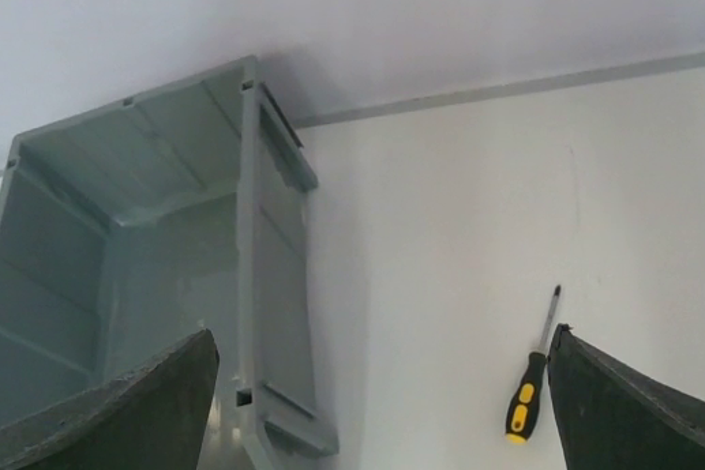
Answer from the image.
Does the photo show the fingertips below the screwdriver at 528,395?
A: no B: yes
A: no

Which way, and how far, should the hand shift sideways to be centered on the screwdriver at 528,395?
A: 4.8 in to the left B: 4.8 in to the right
B: 4.8 in to the right

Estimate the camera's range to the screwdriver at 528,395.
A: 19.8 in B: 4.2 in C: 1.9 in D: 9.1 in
A: 19.8 in

